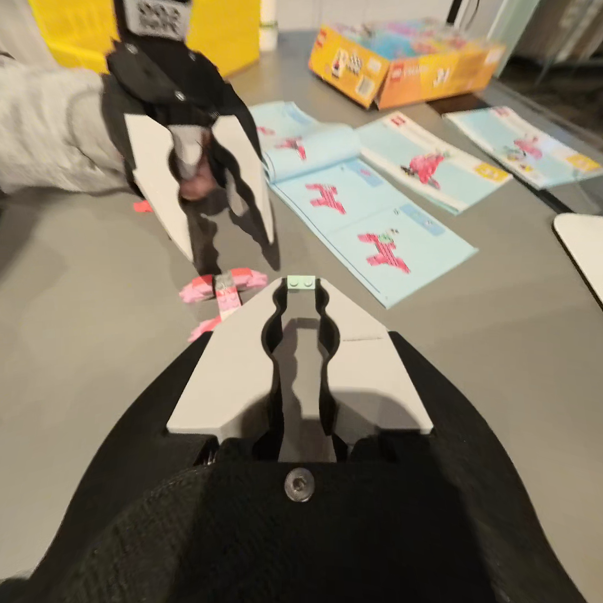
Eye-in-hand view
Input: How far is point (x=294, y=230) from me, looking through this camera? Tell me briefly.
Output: In camera coordinates, point (x=294, y=230) has a depth of 264 mm.
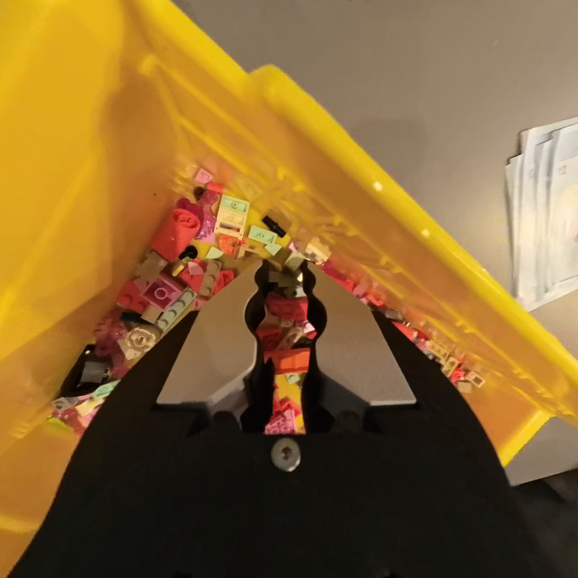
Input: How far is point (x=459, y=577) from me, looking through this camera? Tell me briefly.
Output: In camera coordinates, point (x=459, y=577) has a depth of 37 mm.
